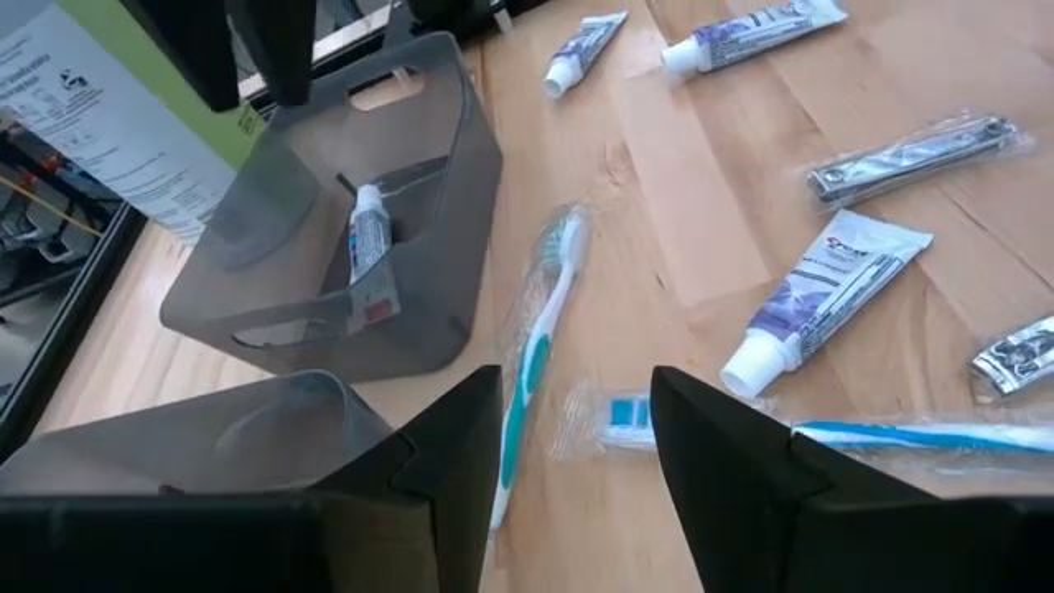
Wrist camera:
Tell me if the small soft white tube seen at <862, 249> would slide into a 0.05 meters opening without touching the sides. Reply YES or NO.
YES
Checking: how far is the small soft white tube seen at <862, 249> from my camera right now? Reply in plain English.
Somewhere near 0.214 meters.
Range to the teal-and-white toothbrush? Reply in plain English.
Its depth is about 0.273 meters.
